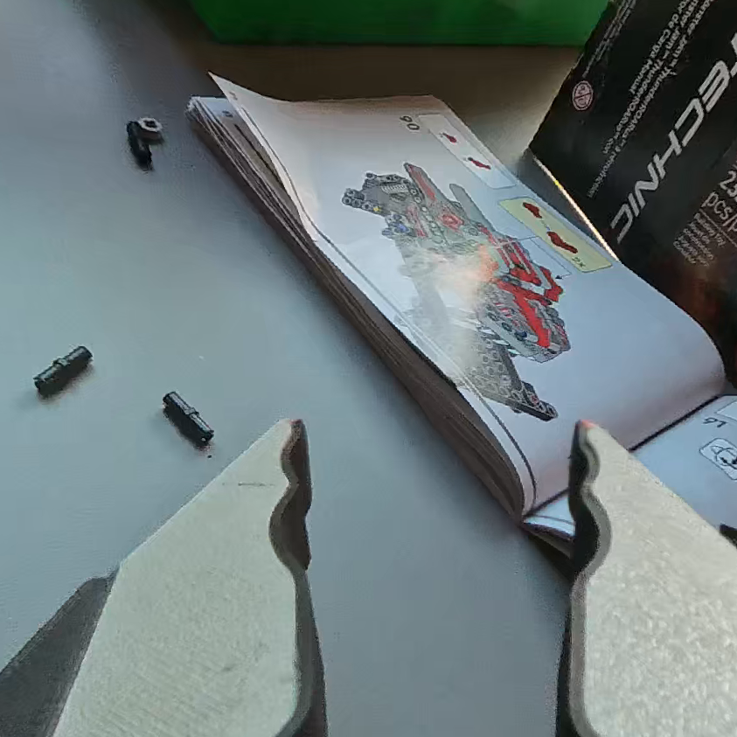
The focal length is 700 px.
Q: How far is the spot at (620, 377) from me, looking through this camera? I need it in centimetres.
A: The spot at (620, 377) appears at a camera distance of 24.2 centimetres.
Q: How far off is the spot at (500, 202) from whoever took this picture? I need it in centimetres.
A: The spot at (500, 202) lies at roughly 30.9 centimetres from the camera.
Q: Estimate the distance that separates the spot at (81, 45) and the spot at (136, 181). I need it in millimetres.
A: The distance from the spot at (81, 45) to the spot at (136, 181) is 75 millimetres.
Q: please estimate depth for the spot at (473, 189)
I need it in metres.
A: The z-distance from the camera to the spot at (473, 189) is 0.310 metres.
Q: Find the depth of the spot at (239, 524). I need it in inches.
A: From the lens, the spot at (239, 524) is about 4.0 inches away.
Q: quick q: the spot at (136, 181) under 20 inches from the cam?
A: yes
